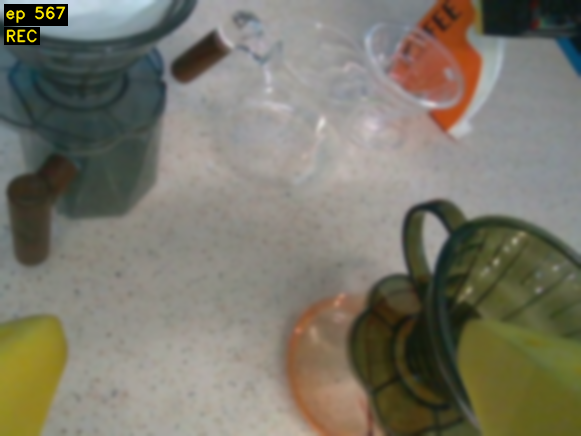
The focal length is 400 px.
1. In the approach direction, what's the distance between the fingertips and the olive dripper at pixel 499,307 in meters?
0.089 meters.
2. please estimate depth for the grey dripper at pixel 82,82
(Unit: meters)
0.191 meters.
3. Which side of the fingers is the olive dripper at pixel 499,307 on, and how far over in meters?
Right: 0.123 meters.
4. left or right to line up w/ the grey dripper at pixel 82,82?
Left.
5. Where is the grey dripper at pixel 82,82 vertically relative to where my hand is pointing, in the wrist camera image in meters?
Up: 0.034 meters.
